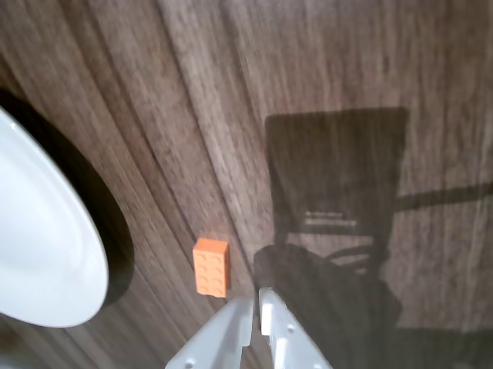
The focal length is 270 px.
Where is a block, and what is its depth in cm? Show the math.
Location: (211, 265)
Edges: (194, 267), (229, 267)
Apparent size = 229 − 194 = 35 px
Real size ≈ 2.0 cm
Depth = focal length × real size / apparent size = 270 × 2.0 / 35 = 15.4 cm
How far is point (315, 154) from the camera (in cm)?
11.8
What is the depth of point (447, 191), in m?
0.11
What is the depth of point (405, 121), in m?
0.10
